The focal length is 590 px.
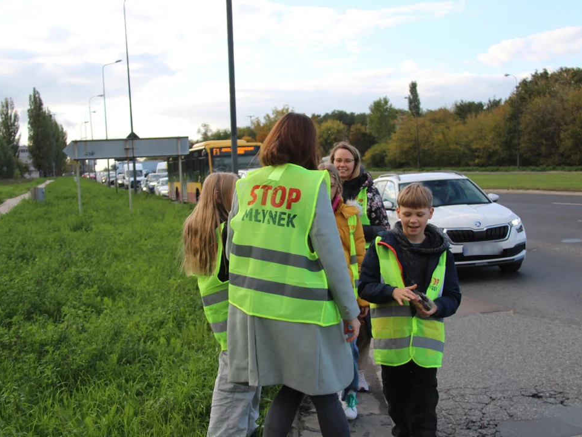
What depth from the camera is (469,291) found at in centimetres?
755

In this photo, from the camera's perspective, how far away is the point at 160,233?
44.1 feet

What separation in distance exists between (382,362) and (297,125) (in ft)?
4.65

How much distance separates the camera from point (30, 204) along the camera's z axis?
23.0m

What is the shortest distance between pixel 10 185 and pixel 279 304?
215 feet

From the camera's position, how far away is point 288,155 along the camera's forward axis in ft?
8.63

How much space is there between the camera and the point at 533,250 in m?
10.6

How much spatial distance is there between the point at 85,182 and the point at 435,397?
6788 centimetres

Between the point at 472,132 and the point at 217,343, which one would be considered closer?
the point at 217,343

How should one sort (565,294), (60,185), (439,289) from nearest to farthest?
1. (439,289)
2. (565,294)
3. (60,185)

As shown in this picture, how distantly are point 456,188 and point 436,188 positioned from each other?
35 centimetres

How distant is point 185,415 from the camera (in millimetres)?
3662

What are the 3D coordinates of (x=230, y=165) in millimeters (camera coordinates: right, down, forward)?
(-2254, -1942, 21855)

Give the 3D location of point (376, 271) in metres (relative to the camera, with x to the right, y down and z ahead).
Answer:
(0.48, 0.29, 3.29)

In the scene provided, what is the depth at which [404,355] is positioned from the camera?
10.4 feet

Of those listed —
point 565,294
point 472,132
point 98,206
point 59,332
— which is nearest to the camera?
point 59,332

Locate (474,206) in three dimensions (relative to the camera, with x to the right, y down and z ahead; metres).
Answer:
(2.82, -0.18, 9.01)

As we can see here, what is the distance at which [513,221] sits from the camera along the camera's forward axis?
8460 millimetres

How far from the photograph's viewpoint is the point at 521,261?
845 centimetres

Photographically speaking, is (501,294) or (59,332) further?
(501,294)

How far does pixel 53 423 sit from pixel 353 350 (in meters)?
1.85

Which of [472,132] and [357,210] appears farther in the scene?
[472,132]

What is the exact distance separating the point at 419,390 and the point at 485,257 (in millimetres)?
5424
